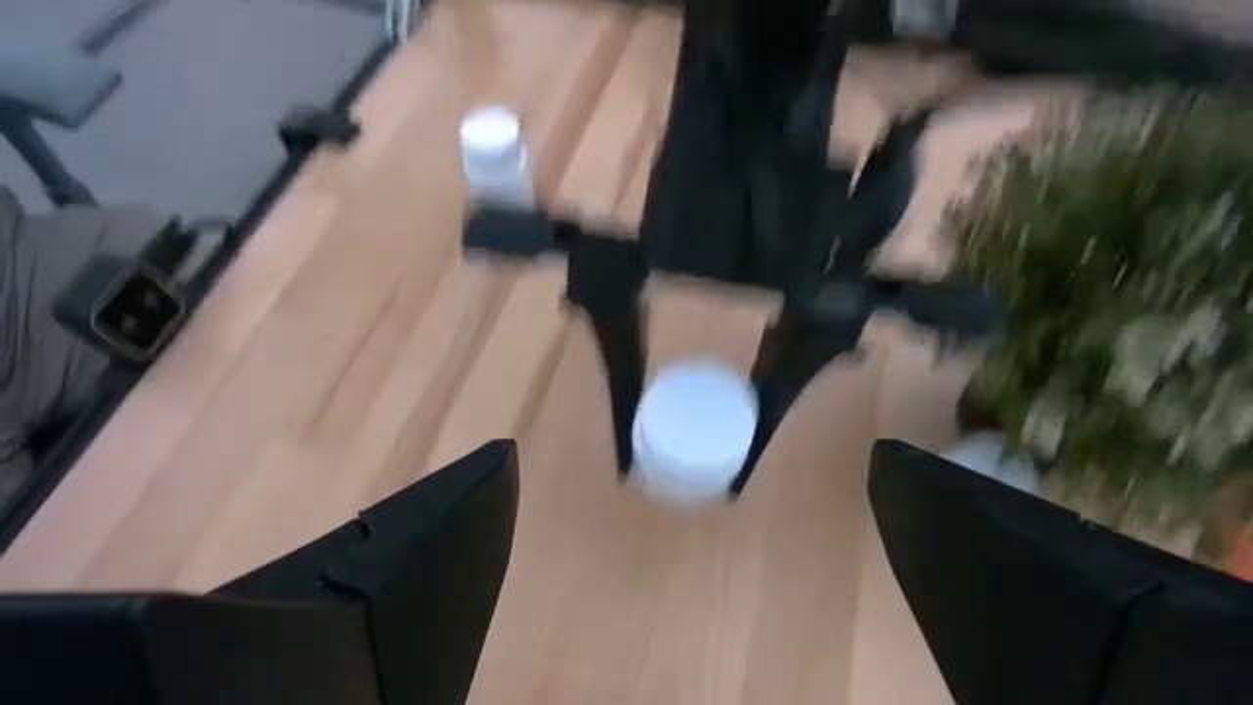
(1) The white cap near (694, 427): how wide?
Solution: About 0.035 m, judging by the image.
(2) Quick one: depth of the plant?
Solution: It's roughly 0.213 m from the lens.
(3) Which has more distance from the camera: the white cap near (694, 427) or the bottle near (494, 155)?
Solution: That's the bottle.
